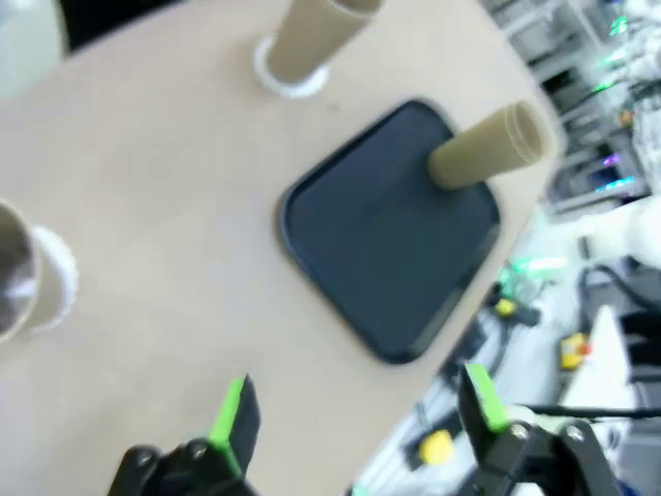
camera depth of the point at (40,378) (metres): 0.268
depth at the point at (501,282) (metres): 0.732
camera depth of the point at (312,17) (metres): 0.317
the point at (158,199) camera distance (metres): 0.353
the point at (347,393) depth from viewpoint (metres): 0.420
depth to the point at (171,56) (metres): 0.375
the point at (291,343) z-depth (metres): 0.398
